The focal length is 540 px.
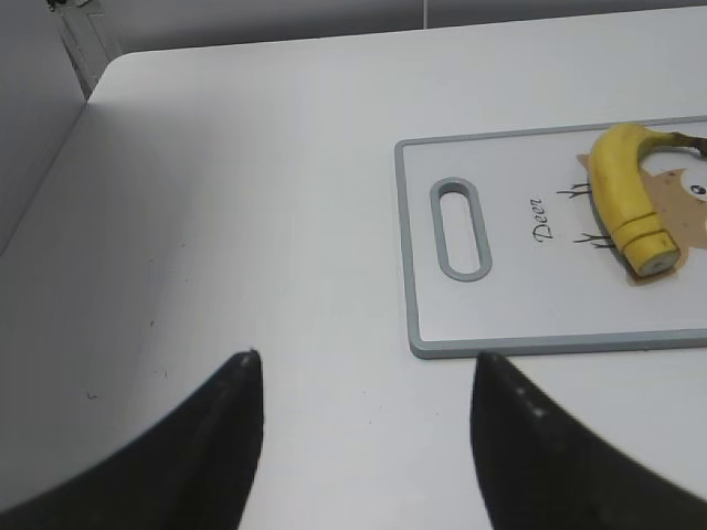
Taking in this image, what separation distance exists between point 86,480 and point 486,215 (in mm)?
408

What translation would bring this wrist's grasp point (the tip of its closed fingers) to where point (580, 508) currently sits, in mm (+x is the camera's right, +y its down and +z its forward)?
(25, -1, -54)

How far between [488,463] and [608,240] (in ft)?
1.183

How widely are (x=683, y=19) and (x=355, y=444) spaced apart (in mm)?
604

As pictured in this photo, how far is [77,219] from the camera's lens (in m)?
0.502

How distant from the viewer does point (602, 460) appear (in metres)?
0.077

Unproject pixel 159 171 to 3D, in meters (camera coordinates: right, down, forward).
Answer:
(-0.193, -0.074, 0.534)

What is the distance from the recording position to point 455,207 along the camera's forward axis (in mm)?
462

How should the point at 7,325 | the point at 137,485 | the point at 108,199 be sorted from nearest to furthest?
the point at 137,485, the point at 7,325, the point at 108,199

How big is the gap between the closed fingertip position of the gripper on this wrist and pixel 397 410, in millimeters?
247

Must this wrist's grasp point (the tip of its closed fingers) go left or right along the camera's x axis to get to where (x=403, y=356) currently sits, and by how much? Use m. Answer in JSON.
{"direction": "right", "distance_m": 0.031}

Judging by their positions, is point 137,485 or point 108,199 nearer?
point 137,485

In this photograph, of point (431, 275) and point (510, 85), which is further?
point (510, 85)

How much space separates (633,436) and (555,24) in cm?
48.9

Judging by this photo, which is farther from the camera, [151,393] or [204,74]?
[204,74]

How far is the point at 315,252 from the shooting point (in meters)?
0.448

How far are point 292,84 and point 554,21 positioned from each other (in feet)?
1.043

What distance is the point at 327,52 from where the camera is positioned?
25.53 inches

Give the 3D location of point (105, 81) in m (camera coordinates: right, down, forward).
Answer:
(-0.300, -0.198, 0.653)

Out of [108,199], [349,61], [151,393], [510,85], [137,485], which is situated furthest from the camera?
[349,61]

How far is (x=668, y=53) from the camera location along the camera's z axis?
22.89 inches

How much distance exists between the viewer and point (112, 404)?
1.238 feet

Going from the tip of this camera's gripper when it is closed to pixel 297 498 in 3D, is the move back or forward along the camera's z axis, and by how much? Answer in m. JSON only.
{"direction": "forward", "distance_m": 0.206}

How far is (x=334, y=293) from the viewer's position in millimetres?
420

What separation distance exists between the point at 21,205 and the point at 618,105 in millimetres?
576

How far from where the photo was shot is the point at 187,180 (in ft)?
1.712

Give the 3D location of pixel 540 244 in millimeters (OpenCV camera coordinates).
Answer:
(144, -2, 426)
